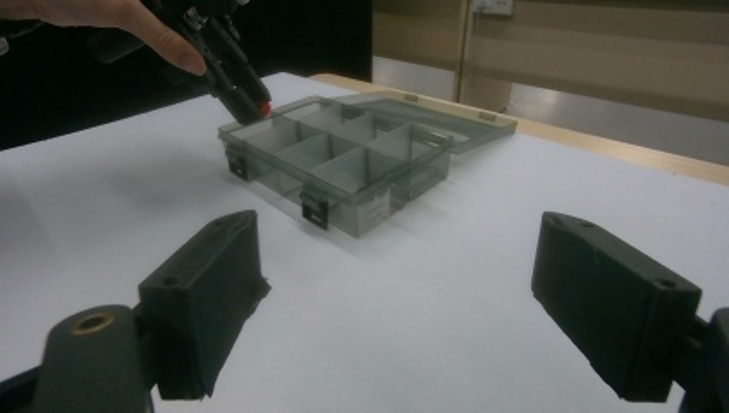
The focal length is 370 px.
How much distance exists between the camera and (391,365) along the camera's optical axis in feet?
0.659

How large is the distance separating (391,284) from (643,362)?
7.31 inches

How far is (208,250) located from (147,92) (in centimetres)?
92.9

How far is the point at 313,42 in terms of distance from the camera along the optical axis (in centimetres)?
146.2

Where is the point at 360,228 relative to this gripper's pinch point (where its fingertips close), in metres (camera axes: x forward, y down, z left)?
(0.166, 0.007, 0.011)

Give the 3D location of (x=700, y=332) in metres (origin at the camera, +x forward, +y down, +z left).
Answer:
(0.065, 0.022, -0.059)

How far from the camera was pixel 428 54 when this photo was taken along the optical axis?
1836 mm

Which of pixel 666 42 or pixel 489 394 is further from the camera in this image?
pixel 666 42

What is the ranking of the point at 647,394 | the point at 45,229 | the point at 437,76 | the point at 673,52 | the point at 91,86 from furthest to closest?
the point at 437,76 → the point at 673,52 → the point at 91,86 → the point at 45,229 → the point at 647,394

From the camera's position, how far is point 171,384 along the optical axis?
0.226ft

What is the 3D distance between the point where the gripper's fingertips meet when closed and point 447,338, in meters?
0.128

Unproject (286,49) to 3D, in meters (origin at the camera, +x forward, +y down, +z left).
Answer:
(1.395, -0.594, 0.288)

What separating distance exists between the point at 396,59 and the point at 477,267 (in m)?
1.913

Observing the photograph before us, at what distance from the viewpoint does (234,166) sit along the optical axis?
35.7 cm

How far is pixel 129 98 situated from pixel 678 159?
975 millimetres

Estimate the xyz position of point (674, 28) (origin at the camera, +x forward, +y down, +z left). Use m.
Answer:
(1.204, -0.582, -1.013)

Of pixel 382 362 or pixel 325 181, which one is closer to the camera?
pixel 382 362

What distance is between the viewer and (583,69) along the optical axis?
1439mm

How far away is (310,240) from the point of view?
289 millimetres

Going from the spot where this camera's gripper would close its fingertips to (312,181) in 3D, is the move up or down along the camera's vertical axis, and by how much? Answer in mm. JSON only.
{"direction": "up", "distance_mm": 28}

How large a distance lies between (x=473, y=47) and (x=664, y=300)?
1837mm

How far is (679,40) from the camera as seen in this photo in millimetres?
1210

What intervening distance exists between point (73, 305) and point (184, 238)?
0.268 ft

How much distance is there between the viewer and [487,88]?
195.4 centimetres

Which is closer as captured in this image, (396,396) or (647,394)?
(647,394)

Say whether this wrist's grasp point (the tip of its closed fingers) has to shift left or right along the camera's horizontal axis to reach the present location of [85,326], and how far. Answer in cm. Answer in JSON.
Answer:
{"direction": "left", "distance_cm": 5.5}

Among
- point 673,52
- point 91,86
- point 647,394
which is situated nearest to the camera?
point 647,394
